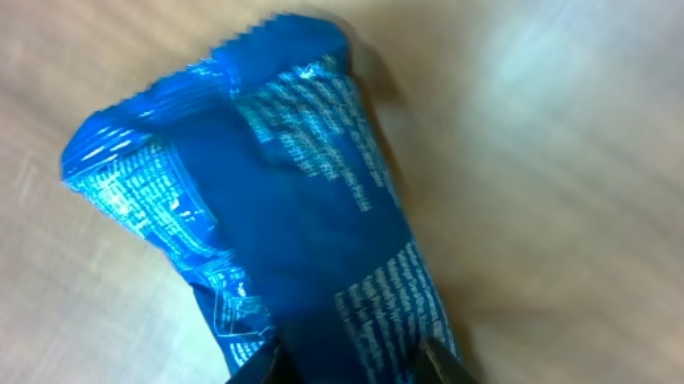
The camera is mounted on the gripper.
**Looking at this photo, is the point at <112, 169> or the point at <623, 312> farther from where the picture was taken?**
the point at <623, 312>

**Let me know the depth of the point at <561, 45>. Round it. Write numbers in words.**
nine centimetres

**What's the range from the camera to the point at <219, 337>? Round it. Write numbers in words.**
nine centimetres

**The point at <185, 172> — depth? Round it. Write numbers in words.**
eight centimetres

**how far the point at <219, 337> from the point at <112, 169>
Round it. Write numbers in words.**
four centimetres

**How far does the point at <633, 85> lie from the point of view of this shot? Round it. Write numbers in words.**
nine centimetres

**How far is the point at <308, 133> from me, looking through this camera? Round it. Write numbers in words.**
nine centimetres

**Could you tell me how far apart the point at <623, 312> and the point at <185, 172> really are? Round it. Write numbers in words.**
eleven centimetres

